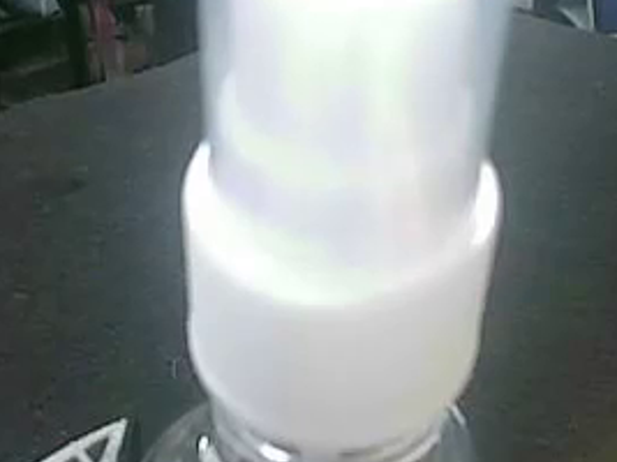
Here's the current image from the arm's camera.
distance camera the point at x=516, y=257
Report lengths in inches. The camera is 12.2 in from the point at x=516, y=257.
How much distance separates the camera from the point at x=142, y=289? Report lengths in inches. That's 11.8 in.
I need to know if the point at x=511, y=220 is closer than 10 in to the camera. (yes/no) No.
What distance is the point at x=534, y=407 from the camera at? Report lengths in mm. Its depth is about 252 mm.
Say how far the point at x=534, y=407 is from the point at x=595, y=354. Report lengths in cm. Around 2.7 cm.
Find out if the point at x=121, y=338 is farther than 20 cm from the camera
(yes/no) Yes.
